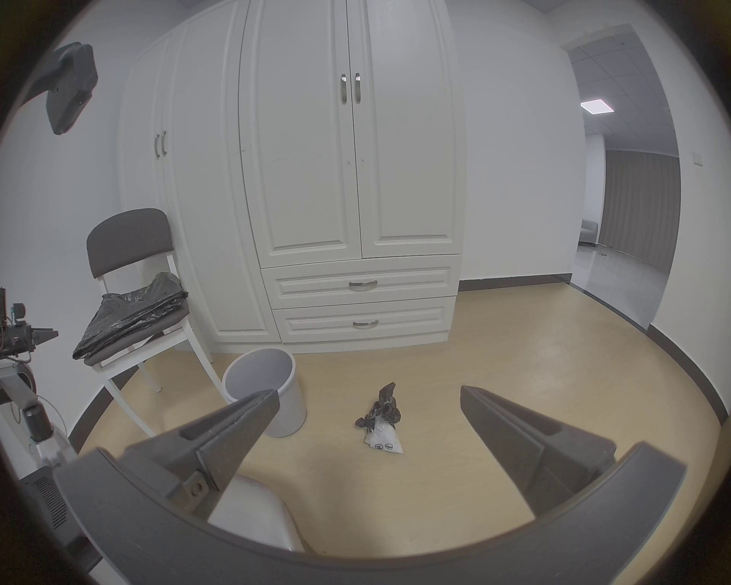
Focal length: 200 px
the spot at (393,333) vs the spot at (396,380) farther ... the spot at (393,333)
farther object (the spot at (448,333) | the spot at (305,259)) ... the spot at (448,333)
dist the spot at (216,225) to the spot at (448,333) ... 1182 millimeters
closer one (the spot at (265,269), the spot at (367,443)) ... the spot at (367,443)
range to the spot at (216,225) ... 626 millimeters
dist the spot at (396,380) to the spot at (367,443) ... 291 millimeters
